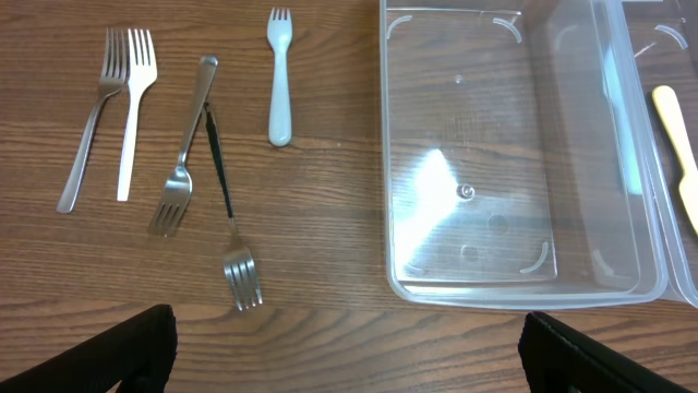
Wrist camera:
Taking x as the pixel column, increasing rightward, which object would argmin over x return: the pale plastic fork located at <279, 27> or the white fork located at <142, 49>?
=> the white fork
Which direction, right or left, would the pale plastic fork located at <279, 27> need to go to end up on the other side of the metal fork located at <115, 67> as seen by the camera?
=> left
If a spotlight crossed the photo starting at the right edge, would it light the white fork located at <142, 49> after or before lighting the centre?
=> after
